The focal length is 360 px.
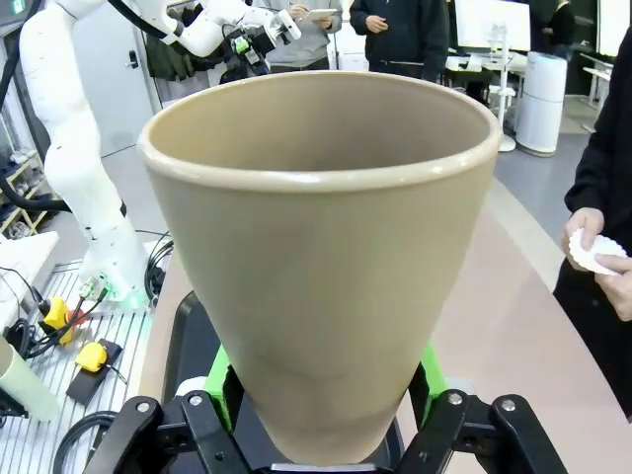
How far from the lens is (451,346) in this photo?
41.5cm

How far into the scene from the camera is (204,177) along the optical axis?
5.0 centimetres

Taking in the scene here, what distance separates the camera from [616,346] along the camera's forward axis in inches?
16.62

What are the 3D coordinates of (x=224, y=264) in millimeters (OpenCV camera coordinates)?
(-16, 2, 61)

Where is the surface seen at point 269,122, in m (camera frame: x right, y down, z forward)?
(-0.015, -0.039, 0.106)

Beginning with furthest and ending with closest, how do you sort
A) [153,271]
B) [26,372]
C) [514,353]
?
[153,271] > [26,372] > [514,353]

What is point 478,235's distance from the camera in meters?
0.571

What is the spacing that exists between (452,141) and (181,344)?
458mm

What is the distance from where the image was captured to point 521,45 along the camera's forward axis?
2.250 metres

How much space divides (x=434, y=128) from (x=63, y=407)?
2.508ft

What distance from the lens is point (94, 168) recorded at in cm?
57.0

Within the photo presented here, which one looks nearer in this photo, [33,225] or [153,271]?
[153,271]

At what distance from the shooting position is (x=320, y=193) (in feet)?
0.154

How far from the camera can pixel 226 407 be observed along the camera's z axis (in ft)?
0.335

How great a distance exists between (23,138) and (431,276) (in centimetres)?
507.5

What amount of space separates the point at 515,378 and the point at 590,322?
0.253 meters

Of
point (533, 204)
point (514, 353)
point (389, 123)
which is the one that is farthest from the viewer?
point (533, 204)

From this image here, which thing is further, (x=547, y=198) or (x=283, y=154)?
(x=547, y=198)

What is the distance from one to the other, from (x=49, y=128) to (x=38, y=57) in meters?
0.146

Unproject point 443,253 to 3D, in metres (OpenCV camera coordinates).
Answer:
(0.023, 0.001, 0.062)

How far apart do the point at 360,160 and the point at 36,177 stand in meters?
3.676

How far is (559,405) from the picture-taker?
1.057 feet

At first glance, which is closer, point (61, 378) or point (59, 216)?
point (61, 378)
